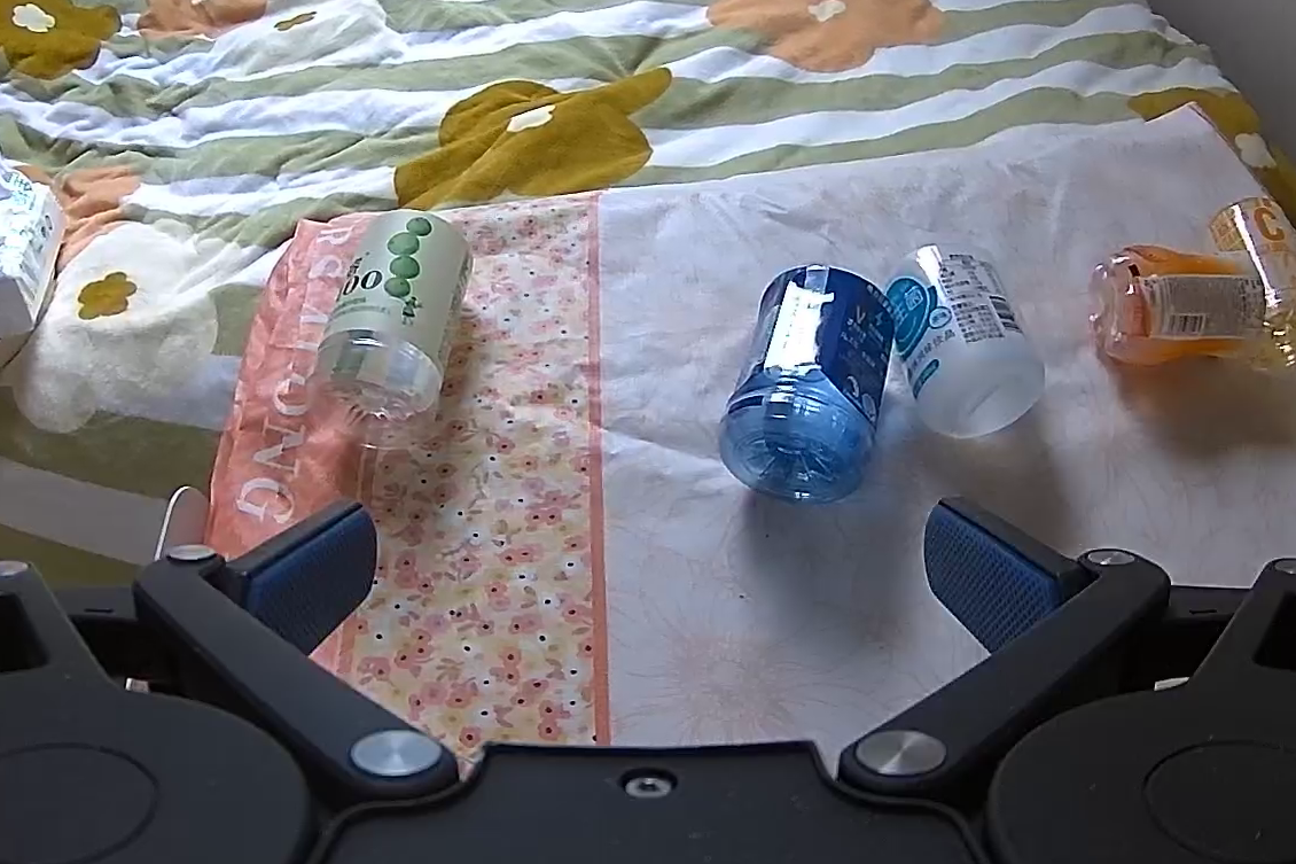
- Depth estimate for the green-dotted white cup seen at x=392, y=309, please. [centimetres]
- 37.5cm
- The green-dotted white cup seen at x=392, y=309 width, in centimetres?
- 5.8cm
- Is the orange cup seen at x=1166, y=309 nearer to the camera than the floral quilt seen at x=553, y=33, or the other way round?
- the orange cup
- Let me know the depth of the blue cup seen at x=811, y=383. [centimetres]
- 32.6cm
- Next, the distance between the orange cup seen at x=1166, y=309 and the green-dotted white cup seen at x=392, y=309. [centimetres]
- 36.2cm
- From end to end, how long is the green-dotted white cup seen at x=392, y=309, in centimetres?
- 10.2cm
